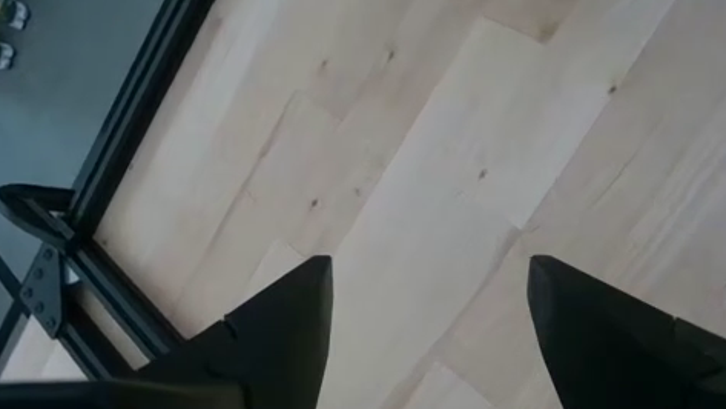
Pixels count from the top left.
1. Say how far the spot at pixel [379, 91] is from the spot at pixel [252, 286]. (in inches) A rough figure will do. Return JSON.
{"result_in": 7}
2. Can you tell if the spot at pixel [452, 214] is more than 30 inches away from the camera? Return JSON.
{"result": false}
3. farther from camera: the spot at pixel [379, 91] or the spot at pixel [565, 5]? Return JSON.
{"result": "spot at pixel [379, 91]"}
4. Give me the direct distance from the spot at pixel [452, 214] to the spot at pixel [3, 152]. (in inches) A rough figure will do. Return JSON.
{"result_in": 91}
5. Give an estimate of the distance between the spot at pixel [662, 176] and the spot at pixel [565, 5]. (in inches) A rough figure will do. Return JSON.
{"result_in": 4}
